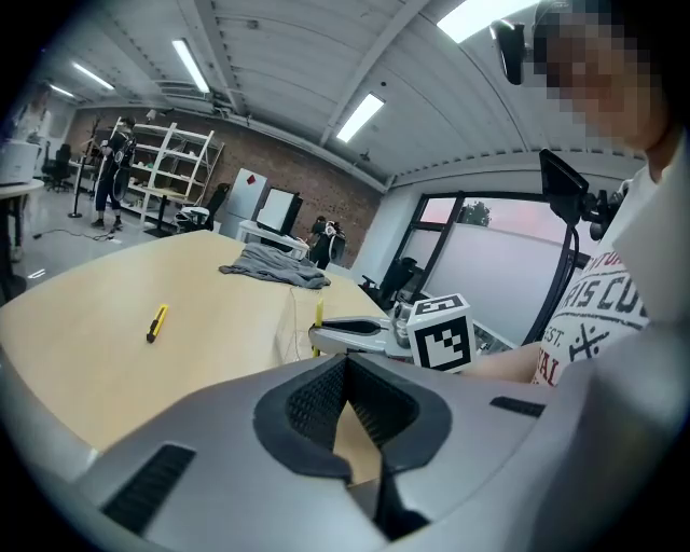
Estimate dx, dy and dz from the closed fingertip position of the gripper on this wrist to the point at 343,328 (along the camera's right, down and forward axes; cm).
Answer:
(-1.0, 1.6, 10.5)

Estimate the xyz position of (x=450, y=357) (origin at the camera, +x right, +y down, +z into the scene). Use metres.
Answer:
(0.098, 0.075, 0.127)

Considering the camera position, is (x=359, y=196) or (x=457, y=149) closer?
(x=457, y=149)

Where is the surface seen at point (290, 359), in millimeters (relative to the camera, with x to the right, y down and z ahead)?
(-90, 136, 244)

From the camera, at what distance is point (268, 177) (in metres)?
3.115

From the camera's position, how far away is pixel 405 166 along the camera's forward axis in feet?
9.505

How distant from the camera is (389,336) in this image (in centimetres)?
18.0

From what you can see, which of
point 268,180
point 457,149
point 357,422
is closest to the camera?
point 357,422

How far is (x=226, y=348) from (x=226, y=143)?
455.9 centimetres

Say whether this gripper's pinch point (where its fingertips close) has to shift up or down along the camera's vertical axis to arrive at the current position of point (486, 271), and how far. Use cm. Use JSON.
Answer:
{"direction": "up", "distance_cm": 13.2}

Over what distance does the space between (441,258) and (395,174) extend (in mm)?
2345

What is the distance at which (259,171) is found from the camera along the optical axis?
3.013 m

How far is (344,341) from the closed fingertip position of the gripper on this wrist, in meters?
0.073

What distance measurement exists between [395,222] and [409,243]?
0.535m

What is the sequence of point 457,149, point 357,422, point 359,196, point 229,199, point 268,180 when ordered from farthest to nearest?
point 359,196
point 268,180
point 229,199
point 457,149
point 357,422

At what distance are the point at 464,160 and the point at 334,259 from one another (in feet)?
8.857

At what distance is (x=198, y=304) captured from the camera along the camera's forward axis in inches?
11.36

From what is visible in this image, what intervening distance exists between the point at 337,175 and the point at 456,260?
10.458 feet

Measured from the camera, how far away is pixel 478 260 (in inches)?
74.73

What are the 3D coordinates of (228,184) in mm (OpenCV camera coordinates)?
(-1966, -1552, 2174)

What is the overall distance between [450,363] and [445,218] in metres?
3.212

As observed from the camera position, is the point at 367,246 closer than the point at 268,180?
No

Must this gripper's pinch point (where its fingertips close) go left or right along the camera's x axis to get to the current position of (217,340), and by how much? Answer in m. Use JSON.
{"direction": "left", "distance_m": 0.241}

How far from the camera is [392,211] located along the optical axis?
3.495 m

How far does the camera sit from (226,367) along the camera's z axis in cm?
20.8

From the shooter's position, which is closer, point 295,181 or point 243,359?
point 243,359

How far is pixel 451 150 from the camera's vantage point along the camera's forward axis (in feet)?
6.020
